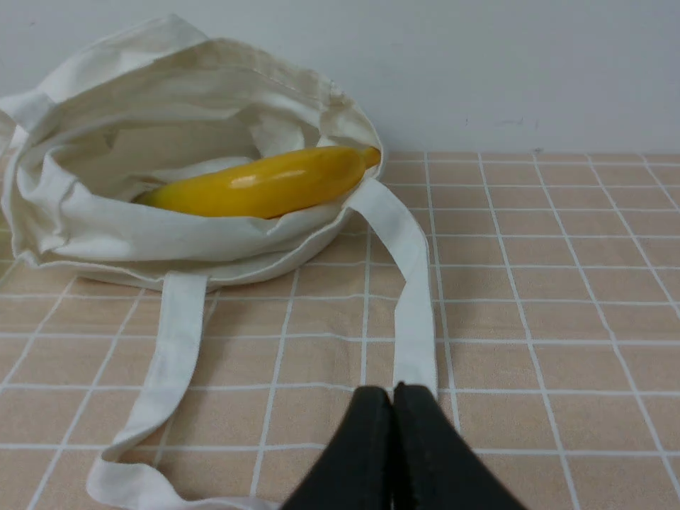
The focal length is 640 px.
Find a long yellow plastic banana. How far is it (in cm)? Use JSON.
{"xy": [258, 187], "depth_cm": 40.5}
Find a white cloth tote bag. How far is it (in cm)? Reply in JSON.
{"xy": [117, 234], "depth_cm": 35.6}
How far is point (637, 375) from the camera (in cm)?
36.3
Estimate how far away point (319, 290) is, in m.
0.42
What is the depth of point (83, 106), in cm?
40.1
